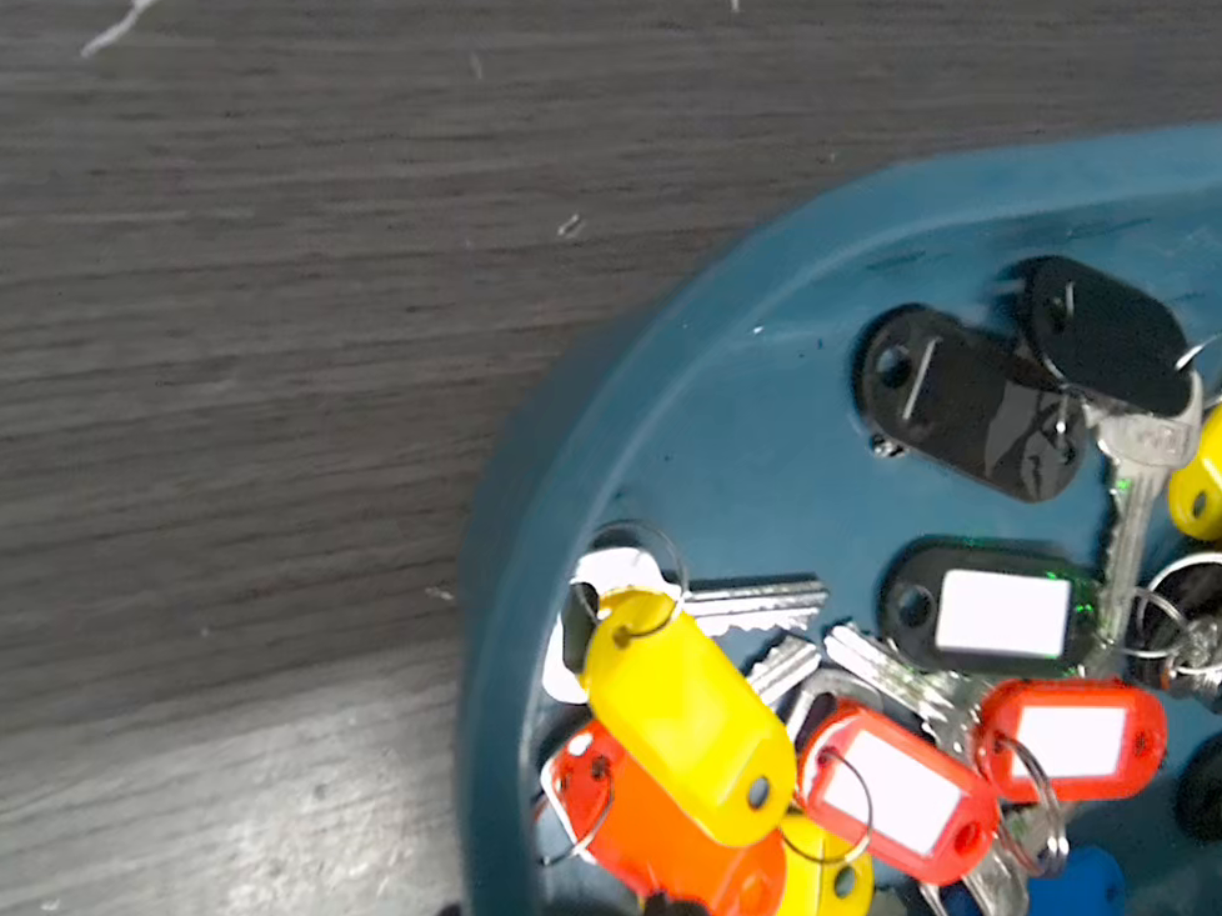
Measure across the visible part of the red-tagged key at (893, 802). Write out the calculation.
Real size ≈ 1.9 cm
Opposite edges: (869, 850), (926, 739)
Apparent size = √((926 - 869)² + (850 - 739)²) = 125 px
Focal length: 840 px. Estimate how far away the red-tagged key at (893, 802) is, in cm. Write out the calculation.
Depth = focal length × real size / apparent size = 840 × 1.9 / 125 = 12.8 cm
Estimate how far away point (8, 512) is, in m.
0.11
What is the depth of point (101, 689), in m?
0.12
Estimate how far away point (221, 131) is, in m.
0.11
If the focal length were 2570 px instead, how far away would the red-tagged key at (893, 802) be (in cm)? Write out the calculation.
Depth = focal length × real size / apparent size = 2570 × 1.9 / 125 = 39.1 cm
